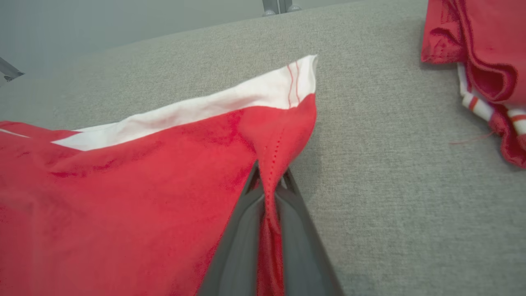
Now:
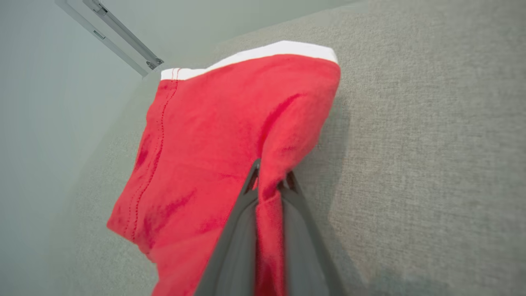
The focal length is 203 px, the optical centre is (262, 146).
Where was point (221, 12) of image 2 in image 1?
[95, 23]
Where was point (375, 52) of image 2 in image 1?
[195, 68]
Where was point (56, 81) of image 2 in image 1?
out of view
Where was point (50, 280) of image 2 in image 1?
out of view
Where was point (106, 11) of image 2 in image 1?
out of view
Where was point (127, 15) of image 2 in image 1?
out of view
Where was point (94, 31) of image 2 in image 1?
out of view
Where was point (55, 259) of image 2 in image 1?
out of view
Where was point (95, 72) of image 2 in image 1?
out of view
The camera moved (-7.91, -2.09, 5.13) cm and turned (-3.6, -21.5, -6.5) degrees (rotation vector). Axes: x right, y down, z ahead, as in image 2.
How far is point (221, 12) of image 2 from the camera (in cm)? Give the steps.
In image 1: (95, 23)
Lens distortion: too large to triangulate
Depth ≈ 63.2 cm
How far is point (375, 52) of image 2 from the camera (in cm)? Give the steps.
In image 1: (195, 68)
Lens distortion: small
Corrected for the turn = (195, 68) rotated by (3.6, 21.5, 6.5) degrees = (282, 54)
Shift in x = 282 - 375 = -93 px
Pixels from centre = 282 - 262 = 20 px
Depth = (focal length * move right - pixels from centre * move ahead) / shift = (203 * (-7.91) - 20 * 5.13) / (-93) = (-1605.73 - 102.6) / (-93) = -1708.33 / (-93) = 18.4 cm
